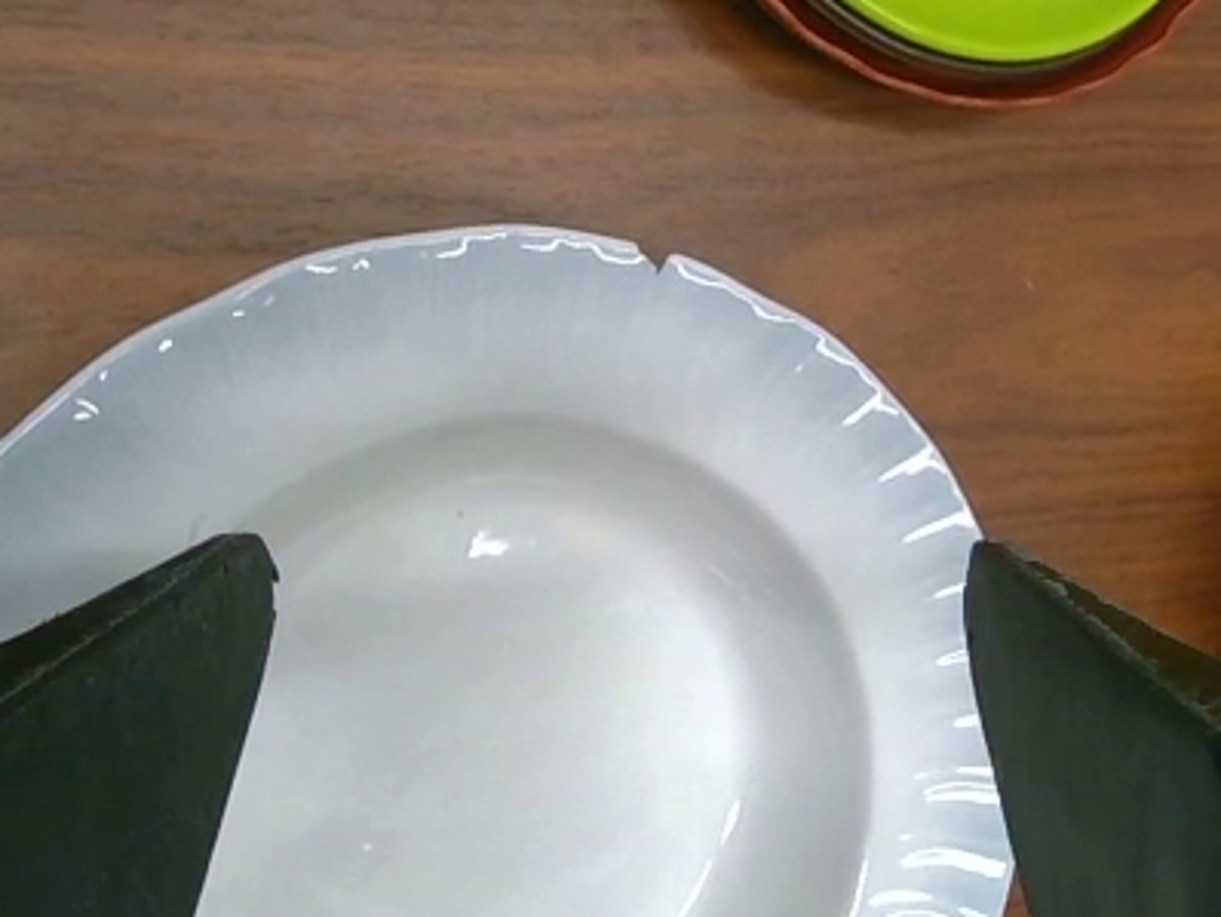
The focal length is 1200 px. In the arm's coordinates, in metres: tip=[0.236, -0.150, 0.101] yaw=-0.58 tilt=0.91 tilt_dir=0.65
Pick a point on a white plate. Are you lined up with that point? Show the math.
White plate: pixel (612, 808)
Where the gripper would land if lowered vertically: (461, 501)
Error right in the picture ≈ 0.032 m
Error up in the picture ≈ -0.064 m
Picture right, in the arm's axes = (cos(yaw), sin(yaw)) = (cos(-0.58), sin(-0.58)) = (0.836, -0.548)
Picture up, in the arm's axes = (-sin(yaw), cos(yaw)) = (0.548, 0.836)
Move = error right * picture right + error up * picture up = 0.032 * (0.836, -0.548) + (-0.064) * (0.548, 0.836) = (-0.008, -0.071) m
New position = tip + move = (0.236, -0.150) + (-0.008, -0.071) = (0.228, -0.221) m
Length of the move = sqrt((-0.008)^2 + (-0.071)^2) = 0.071 m
Lined up (within 0.02 m)? 0.071 >= 0.02, so no
